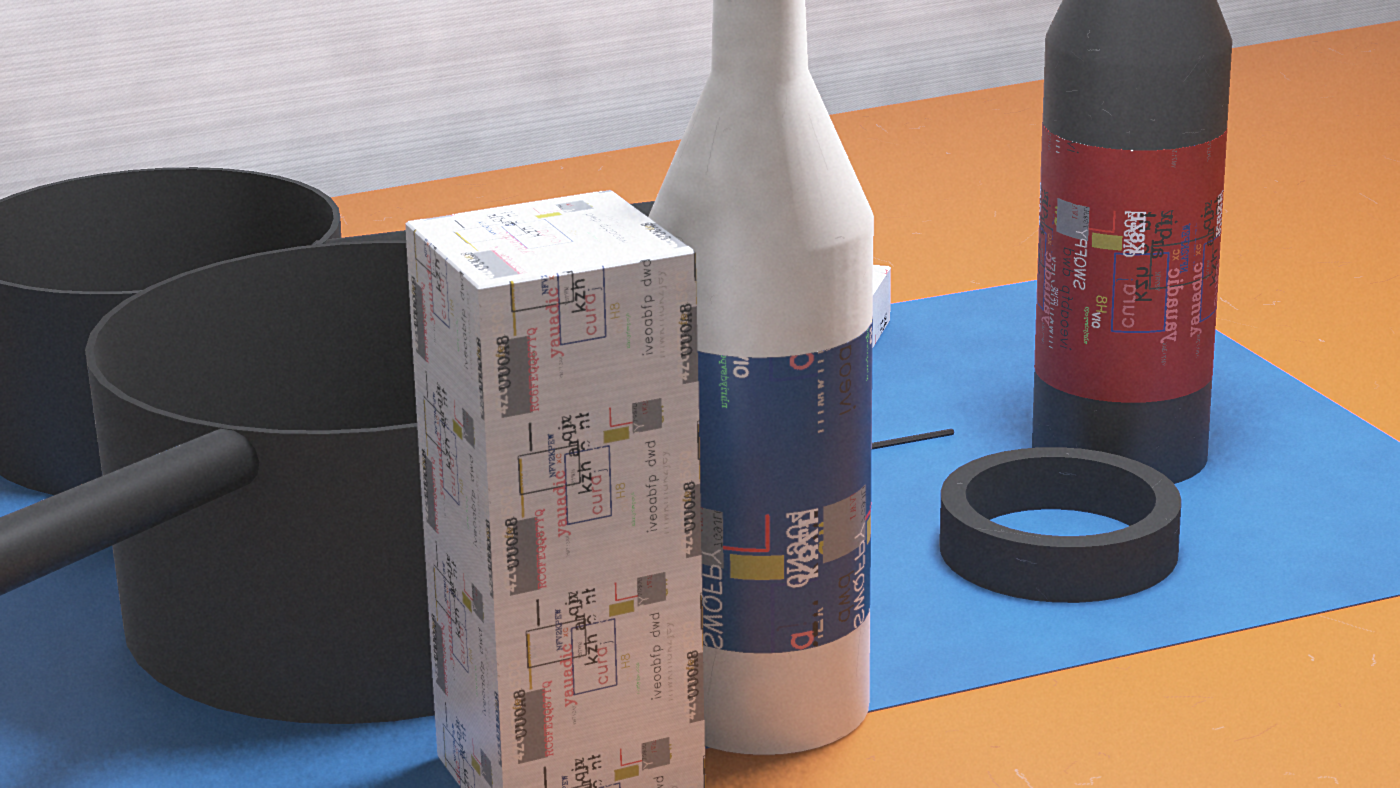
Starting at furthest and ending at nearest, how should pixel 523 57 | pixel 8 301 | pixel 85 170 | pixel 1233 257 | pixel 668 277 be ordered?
pixel 523 57 → pixel 85 170 → pixel 1233 257 → pixel 8 301 → pixel 668 277

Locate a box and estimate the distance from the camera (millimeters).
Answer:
[560, 494], 871 millimeters

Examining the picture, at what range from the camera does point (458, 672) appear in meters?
0.924

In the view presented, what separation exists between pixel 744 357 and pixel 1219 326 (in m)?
0.495

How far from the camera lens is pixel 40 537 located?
2.712 feet

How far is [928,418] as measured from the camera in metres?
1.240

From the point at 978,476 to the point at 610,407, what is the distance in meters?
0.296

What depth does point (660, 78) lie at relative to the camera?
66.89 inches

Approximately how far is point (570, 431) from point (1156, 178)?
0.349 metres

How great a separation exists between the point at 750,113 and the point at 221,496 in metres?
0.233

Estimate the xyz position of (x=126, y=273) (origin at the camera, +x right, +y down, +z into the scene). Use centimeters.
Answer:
(-27.1, -5.7, 129.9)

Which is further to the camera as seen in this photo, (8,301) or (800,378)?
(8,301)

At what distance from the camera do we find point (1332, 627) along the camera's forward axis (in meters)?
1.048

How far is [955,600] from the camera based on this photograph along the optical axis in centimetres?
107.2

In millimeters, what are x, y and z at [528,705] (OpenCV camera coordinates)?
(-56, 101, 893)

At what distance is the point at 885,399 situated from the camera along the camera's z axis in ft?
4.137

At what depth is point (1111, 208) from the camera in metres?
1.120

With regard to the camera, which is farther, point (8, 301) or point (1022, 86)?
point (1022, 86)
